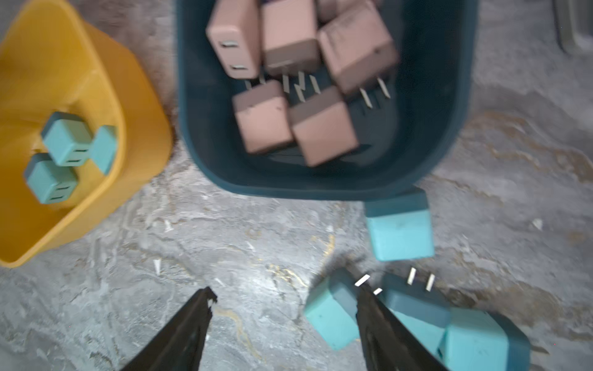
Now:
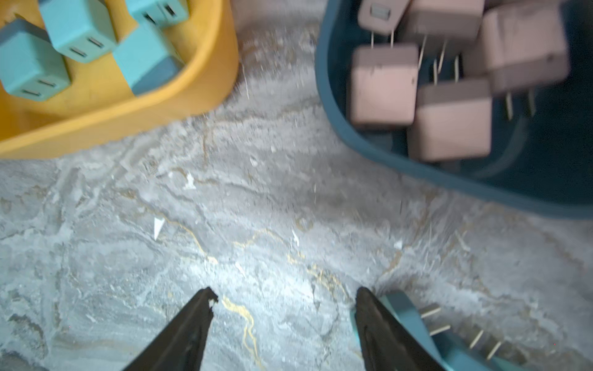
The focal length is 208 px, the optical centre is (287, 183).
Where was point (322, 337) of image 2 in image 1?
[294, 321]
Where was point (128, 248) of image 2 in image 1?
[144, 286]
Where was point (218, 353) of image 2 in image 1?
[224, 351]
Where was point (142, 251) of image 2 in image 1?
[153, 286]
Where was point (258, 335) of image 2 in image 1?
[248, 331]
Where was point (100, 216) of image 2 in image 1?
[121, 268]
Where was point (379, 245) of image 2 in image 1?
[314, 233]
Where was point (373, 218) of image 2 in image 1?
[303, 213]
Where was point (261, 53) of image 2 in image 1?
hidden
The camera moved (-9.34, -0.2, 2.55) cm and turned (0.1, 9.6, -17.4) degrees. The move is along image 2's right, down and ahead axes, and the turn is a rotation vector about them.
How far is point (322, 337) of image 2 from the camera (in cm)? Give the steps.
Same point in image 1: (294, 321)
Lens distortion: small, but non-square pixels can throw off triangulation
Depth by eye ≈ 17.2 cm
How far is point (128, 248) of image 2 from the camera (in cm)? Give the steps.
Same point in image 1: (144, 286)
Lens distortion: small, but non-square pixels can throw off triangulation
Depth by eye ≈ 19.3 cm
